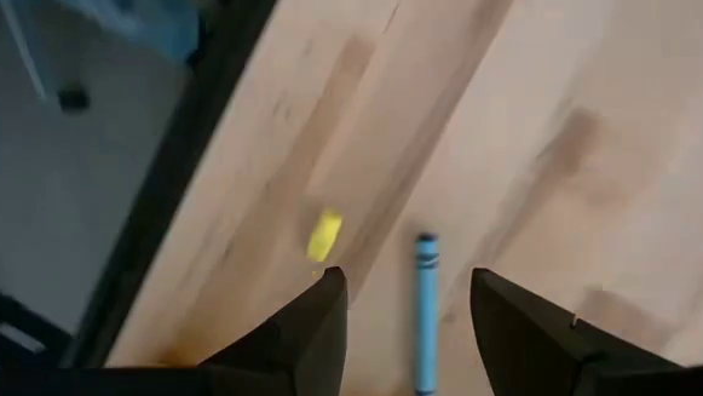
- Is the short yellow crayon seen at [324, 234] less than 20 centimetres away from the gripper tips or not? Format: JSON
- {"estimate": true}
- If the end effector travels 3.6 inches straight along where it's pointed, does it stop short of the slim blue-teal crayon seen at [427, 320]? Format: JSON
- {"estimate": false}
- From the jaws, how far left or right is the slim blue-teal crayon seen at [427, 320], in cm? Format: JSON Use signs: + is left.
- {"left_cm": -1.1}
